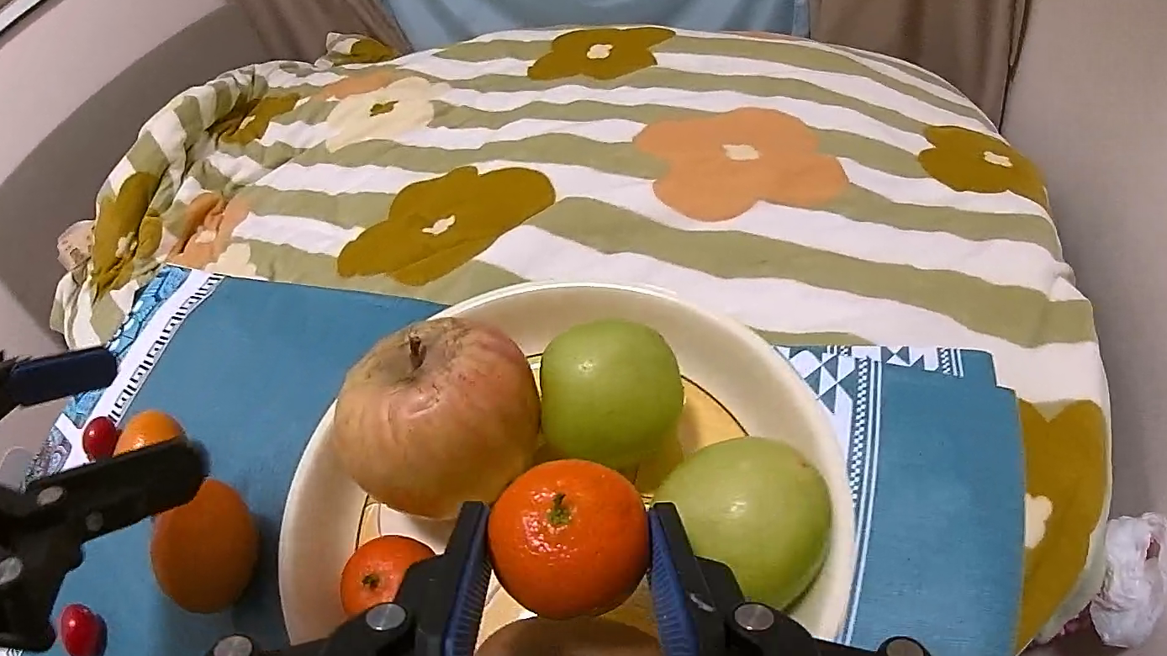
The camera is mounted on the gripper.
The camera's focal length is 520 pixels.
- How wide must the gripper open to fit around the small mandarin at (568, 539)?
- 1.3 in or so.
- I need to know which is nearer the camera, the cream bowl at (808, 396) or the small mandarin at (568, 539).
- The small mandarin is closest.
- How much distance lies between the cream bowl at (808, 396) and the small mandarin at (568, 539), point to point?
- 4.3 in or so.
